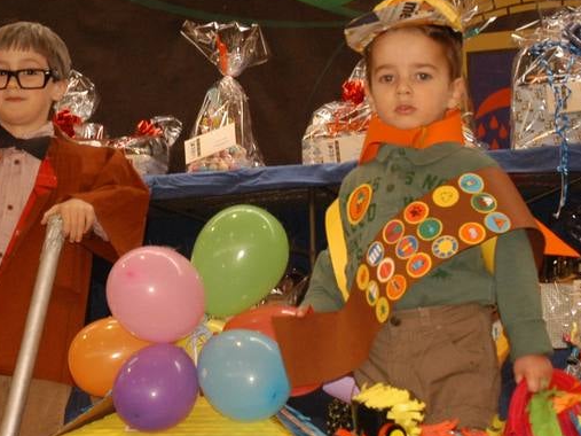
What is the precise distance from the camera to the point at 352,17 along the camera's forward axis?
18.4ft

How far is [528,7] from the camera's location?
5450mm

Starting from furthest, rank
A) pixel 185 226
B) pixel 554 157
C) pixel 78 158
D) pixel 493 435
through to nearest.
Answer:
pixel 185 226
pixel 554 157
pixel 78 158
pixel 493 435

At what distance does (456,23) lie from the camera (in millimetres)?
2707

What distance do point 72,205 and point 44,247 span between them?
98 mm

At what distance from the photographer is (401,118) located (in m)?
2.71

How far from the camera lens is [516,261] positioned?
8.51 feet

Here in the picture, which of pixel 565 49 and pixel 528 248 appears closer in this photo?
pixel 528 248

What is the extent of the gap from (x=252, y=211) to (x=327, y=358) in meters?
0.35

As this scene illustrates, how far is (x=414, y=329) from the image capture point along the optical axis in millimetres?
2617

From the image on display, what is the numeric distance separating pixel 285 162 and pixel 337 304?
2.82m

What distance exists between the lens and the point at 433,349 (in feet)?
8.52

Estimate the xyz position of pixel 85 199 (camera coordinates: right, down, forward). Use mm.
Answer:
(-419, -39, 3124)

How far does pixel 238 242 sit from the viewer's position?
2.80m

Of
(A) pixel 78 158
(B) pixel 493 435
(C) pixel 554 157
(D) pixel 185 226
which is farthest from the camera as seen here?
(D) pixel 185 226

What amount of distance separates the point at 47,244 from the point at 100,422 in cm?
35

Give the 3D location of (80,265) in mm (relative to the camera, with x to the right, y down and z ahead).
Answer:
(-457, 104, 3330)

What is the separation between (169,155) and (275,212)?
1.93 feet

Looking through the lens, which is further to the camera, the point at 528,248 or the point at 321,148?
the point at 321,148

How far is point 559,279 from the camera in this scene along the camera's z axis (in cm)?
451

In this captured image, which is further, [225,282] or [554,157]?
[554,157]

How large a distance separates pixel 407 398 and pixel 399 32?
650 mm

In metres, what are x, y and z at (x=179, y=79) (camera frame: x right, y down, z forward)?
(-0.42, -0.52, 5.80)
